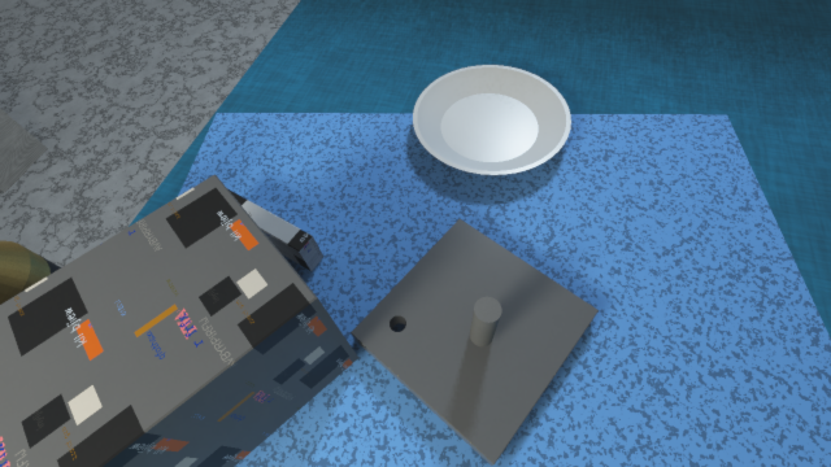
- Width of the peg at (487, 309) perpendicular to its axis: 0.016 m
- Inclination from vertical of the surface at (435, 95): 58 degrees
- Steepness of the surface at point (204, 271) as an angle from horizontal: 0 degrees
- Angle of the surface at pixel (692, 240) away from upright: 90 degrees
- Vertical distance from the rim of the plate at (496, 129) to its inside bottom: 0.014 m
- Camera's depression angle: 58 degrees
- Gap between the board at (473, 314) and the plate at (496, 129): 0.045 m
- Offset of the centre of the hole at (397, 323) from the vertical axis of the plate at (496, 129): 0.213 m
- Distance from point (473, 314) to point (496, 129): 0.211 m
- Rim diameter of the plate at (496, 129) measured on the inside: 0.135 m
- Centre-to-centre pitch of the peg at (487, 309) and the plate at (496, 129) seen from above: 0.207 m
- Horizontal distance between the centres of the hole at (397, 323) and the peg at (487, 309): 0.057 m
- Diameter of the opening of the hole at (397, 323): 0.012 m
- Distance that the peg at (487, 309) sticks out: 0.047 m
